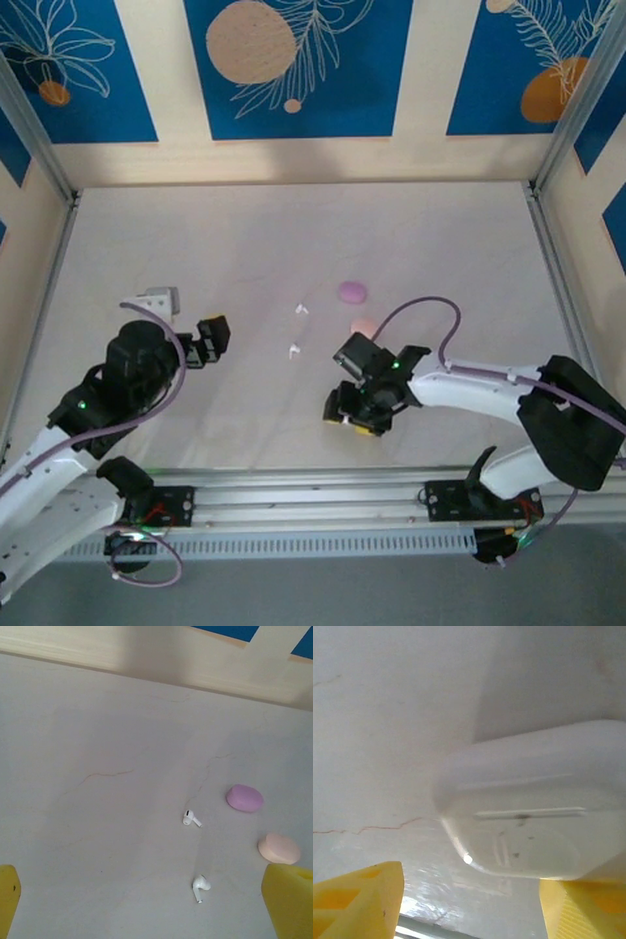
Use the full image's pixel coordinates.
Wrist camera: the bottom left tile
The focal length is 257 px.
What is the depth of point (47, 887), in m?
0.279
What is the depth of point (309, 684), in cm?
71.9
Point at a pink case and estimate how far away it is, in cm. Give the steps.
Pixel: (278, 848)
Opposite edges: (258, 846), (299, 850)
Apparent size = √((299 − 258)² + (850 − 846)²) = 41 px
Actual size ≈ 6.2 cm
Distance from the camera = focal length × actual size ÷ apparent size = 257 × 6.2 ÷ 41 = 38.9 cm
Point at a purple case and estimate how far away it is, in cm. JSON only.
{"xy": [246, 799], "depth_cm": 41.7}
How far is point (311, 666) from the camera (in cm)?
66.9
